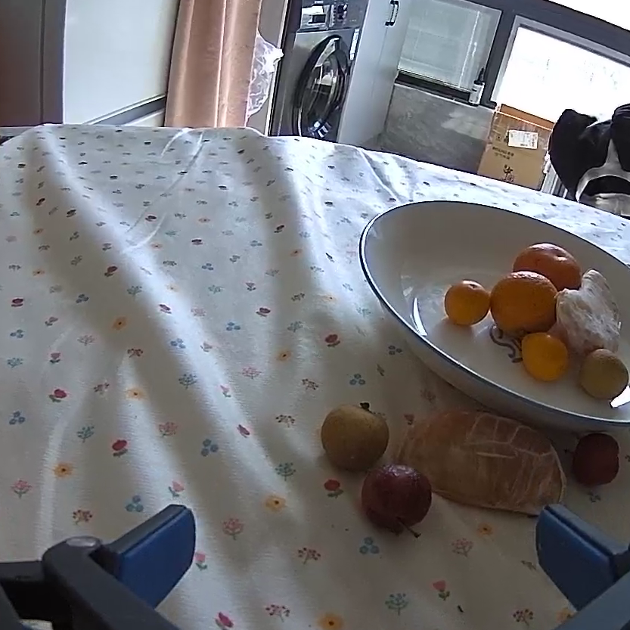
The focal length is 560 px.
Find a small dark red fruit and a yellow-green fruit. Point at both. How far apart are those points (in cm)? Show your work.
Small dark red fruit: pixel (397, 495), depth: about 19.9 cm
Yellow-green fruit: pixel (355, 438), depth: about 21.9 cm
Offset across the image: about 2.4 cm
Depth offset = 21.9 - 19.9 = 2.0 cm
Total distance = sqrt(offset across the image^2 + depth offset^2) = sqrt(2.4^2 + 2.0^2) = 3.1 cm
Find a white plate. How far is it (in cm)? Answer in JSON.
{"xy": [426, 246], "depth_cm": 34.2}
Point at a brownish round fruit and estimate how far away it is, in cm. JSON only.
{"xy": [594, 458], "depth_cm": 24.1}
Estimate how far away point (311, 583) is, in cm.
18.5
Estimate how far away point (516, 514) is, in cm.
22.7
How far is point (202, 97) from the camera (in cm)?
111.7
